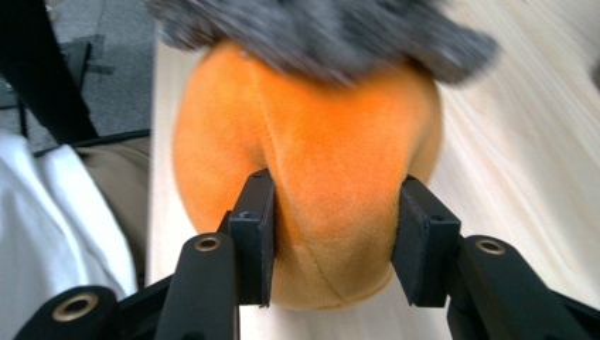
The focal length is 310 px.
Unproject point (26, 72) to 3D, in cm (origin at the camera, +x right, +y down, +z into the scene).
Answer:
(-31.3, -11.1, 35.0)

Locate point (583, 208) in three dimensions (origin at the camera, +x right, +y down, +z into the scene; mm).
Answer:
(176, 24, 190)

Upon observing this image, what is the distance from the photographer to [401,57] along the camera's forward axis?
9.3 cm

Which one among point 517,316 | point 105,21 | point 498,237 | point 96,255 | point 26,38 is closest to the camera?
point 517,316

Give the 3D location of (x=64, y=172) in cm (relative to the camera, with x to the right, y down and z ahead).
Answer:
(-21.2, 0.2, 27.5)

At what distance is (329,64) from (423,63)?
33 millimetres

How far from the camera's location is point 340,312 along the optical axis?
16.0cm

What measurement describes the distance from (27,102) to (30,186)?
214 mm

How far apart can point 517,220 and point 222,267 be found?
0.193m

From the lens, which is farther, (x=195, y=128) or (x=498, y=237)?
(x=498, y=237)

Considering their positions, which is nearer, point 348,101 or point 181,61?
point 348,101

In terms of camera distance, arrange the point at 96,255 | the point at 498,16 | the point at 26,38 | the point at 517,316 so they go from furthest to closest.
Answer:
the point at 26,38 → the point at 498,16 → the point at 96,255 → the point at 517,316

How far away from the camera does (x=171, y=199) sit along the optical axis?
0.190 metres

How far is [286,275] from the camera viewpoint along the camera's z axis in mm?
92

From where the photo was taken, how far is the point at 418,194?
0.084 m

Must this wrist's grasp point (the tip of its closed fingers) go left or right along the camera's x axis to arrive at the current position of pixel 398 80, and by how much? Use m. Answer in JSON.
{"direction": "right", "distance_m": 0.022}

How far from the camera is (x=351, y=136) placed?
0.088 meters

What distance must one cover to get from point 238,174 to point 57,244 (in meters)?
0.218

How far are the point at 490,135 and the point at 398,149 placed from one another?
166 millimetres

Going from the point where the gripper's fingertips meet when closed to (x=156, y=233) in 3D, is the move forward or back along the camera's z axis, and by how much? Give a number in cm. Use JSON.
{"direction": "forward", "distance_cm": 6.7}

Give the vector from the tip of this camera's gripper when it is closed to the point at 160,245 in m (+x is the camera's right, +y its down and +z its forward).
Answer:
(-0.089, 0.037, 0.063)

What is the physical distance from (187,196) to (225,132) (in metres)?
0.030

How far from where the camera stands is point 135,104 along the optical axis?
1.114 meters

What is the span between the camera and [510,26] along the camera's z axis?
0.911 ft

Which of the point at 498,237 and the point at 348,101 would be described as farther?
the point at 498,237

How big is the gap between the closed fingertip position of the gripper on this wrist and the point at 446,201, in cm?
11.5

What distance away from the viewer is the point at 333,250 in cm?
8.6
